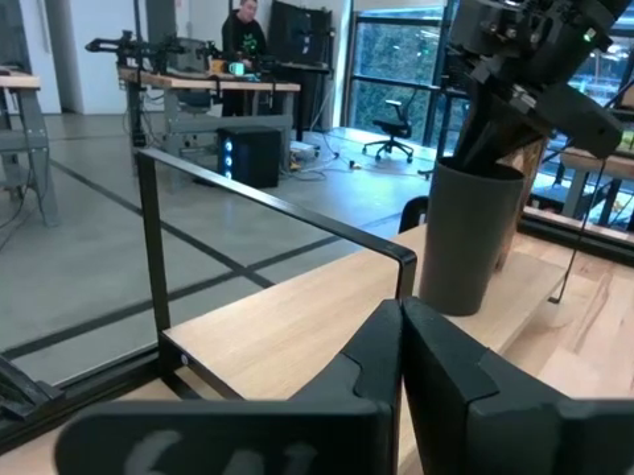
The camera is separated from the spot at pixel (11, 346) by one hundred sixty-nine centimetres.
Comparing the spot at pixel (230, 33) with the spot at pixel (513, 79), the object at greater depth is the spot at pixel (230, 33).
The distance between the lens and the spot at pixel (58, 267) is two hundred twenty-eight centimetres.
The depth of the spot at pixel (86, 202) is three hundred fourteen centimetres.
From the spot at pixel (86, 202) to the spot at pixel (11, 346) it is one hundred sixty-five centimetres.
The distance from the camera to the spot at pixel (130, 83) is three hundred fifty-one centimetres.
The distance from the camera to the spot at pixel (291, 20) comes out to four hundred two centimetres.
